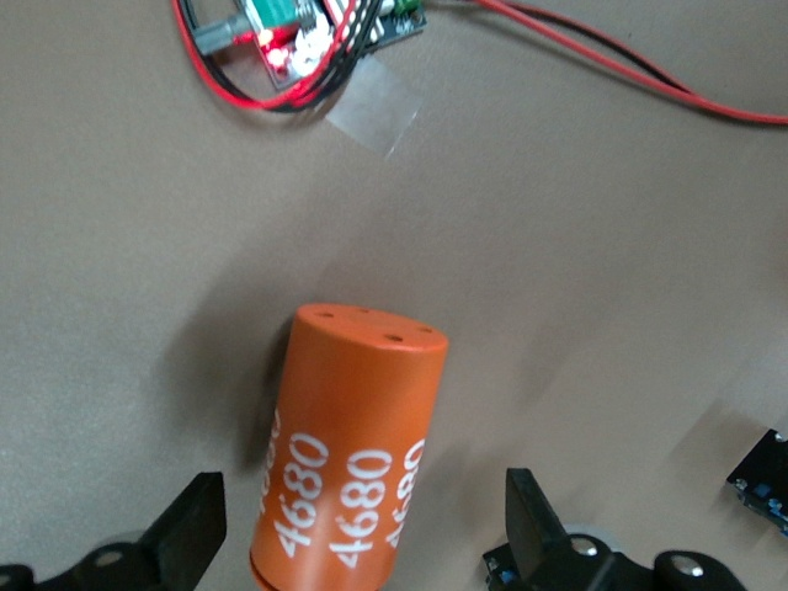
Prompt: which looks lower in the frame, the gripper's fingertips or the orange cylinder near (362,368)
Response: the gripper's fingertips

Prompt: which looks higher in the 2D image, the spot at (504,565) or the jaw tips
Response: the jaw tips

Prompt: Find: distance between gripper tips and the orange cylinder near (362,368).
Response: around 6.2 centimeters

